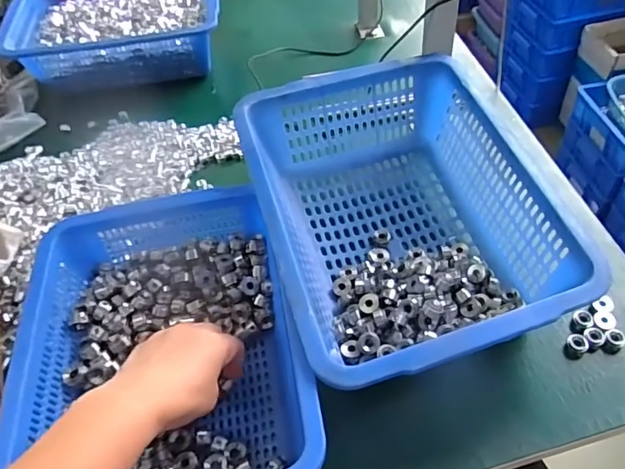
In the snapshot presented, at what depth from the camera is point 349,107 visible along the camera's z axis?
0.60 meters

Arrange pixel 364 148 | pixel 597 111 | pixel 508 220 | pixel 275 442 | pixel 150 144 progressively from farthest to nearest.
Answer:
pixel 597 111, pixel 150 144, pixel 364 148, pixel 508 220, pixel 275 442

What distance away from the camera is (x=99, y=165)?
70.2 cm

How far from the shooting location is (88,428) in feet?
1.10

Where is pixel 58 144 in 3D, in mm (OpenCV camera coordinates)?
(-354, -127, 772)

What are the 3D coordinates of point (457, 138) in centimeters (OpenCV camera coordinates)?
(17.4, -11.4, 58.4)

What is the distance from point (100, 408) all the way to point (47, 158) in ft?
1.57

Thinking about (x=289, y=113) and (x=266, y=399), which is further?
(x=289, y=113)

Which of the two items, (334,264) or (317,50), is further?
(317,50)

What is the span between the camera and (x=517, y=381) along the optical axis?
45.7 cm

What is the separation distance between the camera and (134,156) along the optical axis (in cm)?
70.8

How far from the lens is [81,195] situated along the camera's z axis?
658 millimetres

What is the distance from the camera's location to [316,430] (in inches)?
14.24

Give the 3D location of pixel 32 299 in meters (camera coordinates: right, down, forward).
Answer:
(-0.238, 0.057, 0.469)

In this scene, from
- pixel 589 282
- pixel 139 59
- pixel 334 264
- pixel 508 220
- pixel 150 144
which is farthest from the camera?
pixel 139 59

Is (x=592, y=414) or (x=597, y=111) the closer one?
(x=592, y=414)

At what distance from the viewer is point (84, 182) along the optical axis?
678 mm

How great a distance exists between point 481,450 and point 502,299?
0.490ft

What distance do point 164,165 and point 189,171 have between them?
3.1cm

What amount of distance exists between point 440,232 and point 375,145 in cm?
14.4

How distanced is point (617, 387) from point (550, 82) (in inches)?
63.49

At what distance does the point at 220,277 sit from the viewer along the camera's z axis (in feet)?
1.74

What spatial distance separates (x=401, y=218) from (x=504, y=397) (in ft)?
0.79
